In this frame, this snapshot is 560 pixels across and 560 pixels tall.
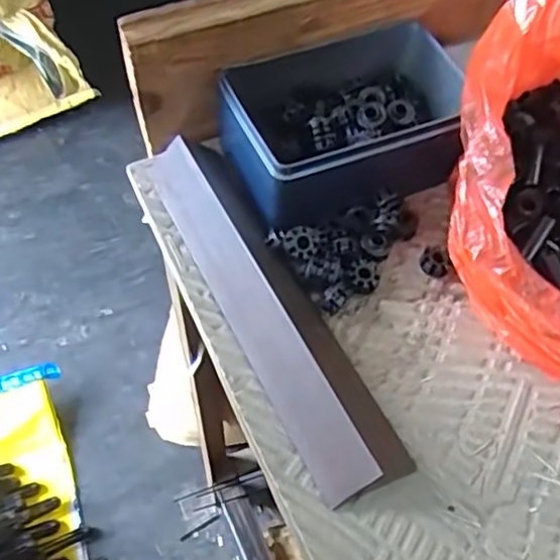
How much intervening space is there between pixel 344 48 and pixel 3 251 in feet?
3.896

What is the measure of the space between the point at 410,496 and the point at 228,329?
0.435 feet

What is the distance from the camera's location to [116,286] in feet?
4.482

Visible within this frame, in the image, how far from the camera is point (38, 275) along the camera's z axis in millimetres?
1395

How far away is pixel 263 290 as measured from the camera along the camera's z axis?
14.51 inches

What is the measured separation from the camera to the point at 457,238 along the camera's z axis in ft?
1.225

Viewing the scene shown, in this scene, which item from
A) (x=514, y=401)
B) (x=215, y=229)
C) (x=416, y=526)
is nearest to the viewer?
(x=416, y=526)

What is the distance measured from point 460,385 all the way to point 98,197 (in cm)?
127.5

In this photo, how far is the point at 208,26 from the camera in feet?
1.267

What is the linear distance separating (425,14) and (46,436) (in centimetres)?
97.2

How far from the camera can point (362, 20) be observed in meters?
0.431

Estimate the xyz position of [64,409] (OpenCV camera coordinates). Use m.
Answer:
(-0.389, 0.233, 1.198)

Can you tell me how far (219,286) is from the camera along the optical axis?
0.391 meters

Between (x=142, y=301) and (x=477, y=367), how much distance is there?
1.055 metres

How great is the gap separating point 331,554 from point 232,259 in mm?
170

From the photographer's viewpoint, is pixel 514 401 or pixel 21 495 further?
pixel 21 495

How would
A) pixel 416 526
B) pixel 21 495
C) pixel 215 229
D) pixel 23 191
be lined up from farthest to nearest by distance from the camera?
pixel 23 191 > pixel 21 495 > pixel 215 229 > pixel 416 526

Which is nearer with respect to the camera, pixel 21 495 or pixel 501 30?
pixel 501 30

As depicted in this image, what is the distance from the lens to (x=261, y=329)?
0.364 m

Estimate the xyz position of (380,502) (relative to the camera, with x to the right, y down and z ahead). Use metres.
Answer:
(0.050, 0.110, 0.330)

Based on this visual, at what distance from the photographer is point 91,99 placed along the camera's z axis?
164.5 cm

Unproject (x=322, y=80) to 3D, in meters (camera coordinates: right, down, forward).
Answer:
(0.029, -0.136, 0.457)

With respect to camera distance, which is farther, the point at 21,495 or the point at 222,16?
the point at 21,495
